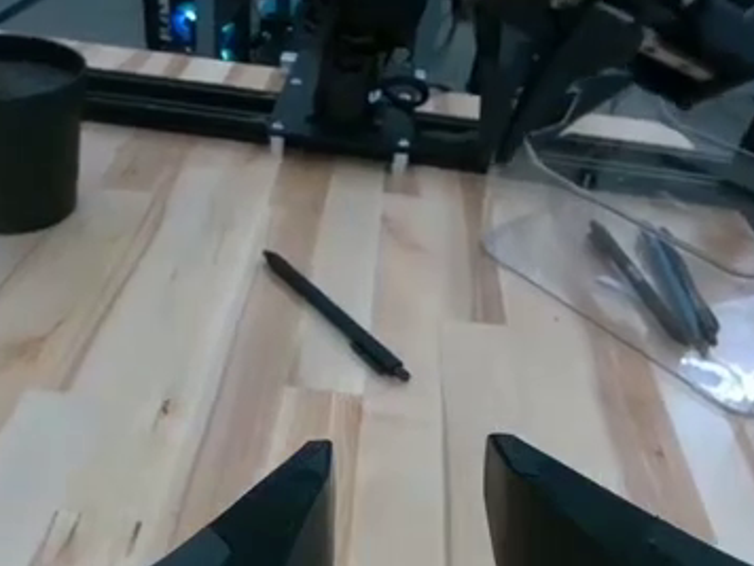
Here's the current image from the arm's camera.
Suppose the black pen at 382,361 stays put and the dark grey pen at 602,238 is blown away from it. Would the dark grey pen at 602,238 drift to the right in the photo? Format: JSON
Answer:
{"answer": "yes"}
If you rotated this photo by 180 degrees, would the dark grey pen at 602,238 be the lower of the two, compared with the black pen at 382,361? Format: JSON
Answer:
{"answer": "yes"}
If you cropped inward from the right edge of this photo, which would be cut off first, the black pen at 382,361 or the dark grey pen at 602,238? Format: JSON
Answer:
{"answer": "the dark grey pen"}
